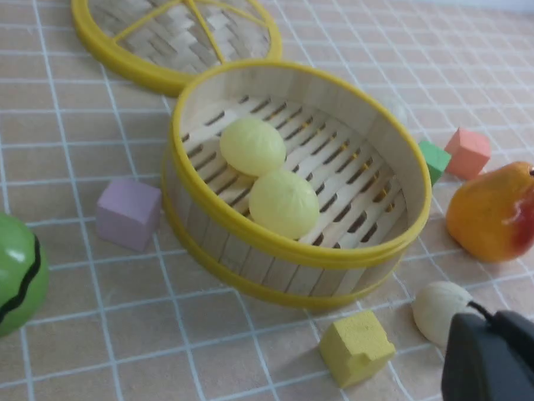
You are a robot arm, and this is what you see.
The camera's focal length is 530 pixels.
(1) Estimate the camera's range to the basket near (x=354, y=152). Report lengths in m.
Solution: Around 0.505 metres.
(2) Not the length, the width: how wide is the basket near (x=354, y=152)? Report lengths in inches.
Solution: I'd say 7.8 inches.
